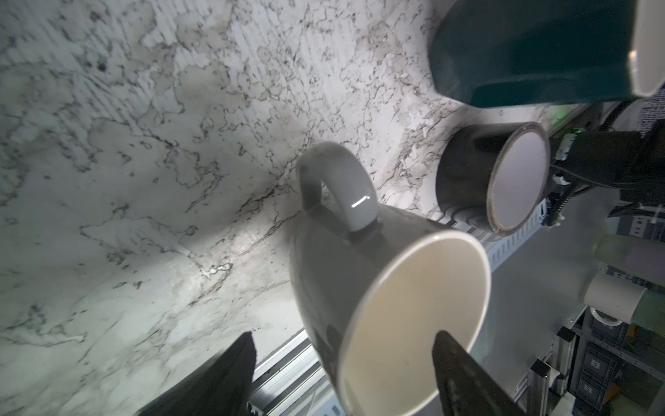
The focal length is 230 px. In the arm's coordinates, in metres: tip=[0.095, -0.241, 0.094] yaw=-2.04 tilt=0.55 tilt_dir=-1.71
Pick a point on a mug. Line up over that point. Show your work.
Mug: at (352, 249)
Going straight down, the gripper lands at: (278, 258)
Error right in the image ≈ 0.006 m
Error up in the image ≈ 0.039 m
Image right, in the arm's axes = (cos(yaw), sin(yaw)) = (cos(-2.04), sin(-2.04)) = (-0.452, -0.892)
Image up, in the arm's axes = (-sin(yaw), cos(yaw)) = (0.892, -0.452)
Move = error right × image right + error up × image up = 0.006 × (-0.452, -0.892) + 0.039 × (0.892, -0.452) = (0.032, -0.023) m
Target = tip + move = (0.095, -0.241) + (0.032, -0.023) = (0.127, -0.264) m
Distance to move = √(0.032² + (-0.023)²) = 0.039 m
Already lined up (within 0.02 m)? 0.039 ≥ 0.02, so no
